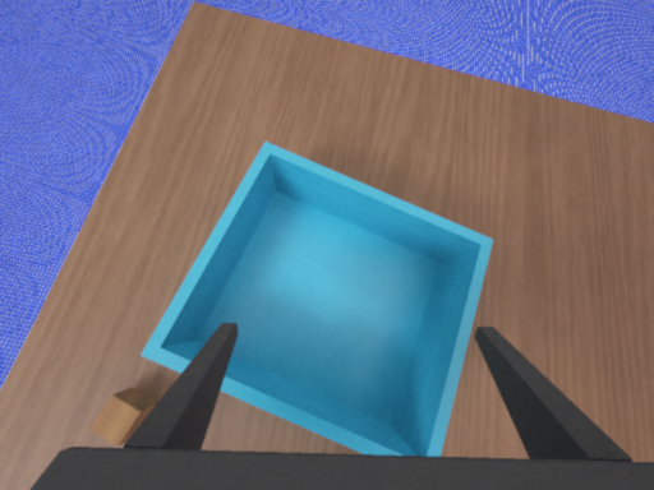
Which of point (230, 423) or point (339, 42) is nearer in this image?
point (230, 423)

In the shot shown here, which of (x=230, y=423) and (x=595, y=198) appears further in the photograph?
(x=595, y=198)

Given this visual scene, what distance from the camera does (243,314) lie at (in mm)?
192

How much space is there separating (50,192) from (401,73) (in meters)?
1.396

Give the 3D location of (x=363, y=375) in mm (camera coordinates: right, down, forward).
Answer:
(25, 91, 190)

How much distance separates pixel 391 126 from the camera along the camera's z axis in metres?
0.252

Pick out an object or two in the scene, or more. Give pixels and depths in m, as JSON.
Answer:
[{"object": "bin", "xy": [334, 306], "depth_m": 0.200}, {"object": "block", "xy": [123, 415], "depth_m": 0.156}]

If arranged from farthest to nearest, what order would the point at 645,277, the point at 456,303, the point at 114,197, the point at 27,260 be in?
the point at 27,260
the point at 645,277
the point at 114,197
the point at 456,303

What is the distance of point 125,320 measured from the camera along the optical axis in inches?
7.34

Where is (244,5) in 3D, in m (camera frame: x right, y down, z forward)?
(-0.426, -1.239, 1.421)

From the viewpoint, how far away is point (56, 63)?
121.8 cm

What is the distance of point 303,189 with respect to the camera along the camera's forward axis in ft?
0.645

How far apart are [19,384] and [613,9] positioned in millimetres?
2981

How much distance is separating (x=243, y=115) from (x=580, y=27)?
2.444 m

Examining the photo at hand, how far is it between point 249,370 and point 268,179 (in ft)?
0.405

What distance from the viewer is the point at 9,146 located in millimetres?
1097

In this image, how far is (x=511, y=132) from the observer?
10.43 inches

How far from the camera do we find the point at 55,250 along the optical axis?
1.011m
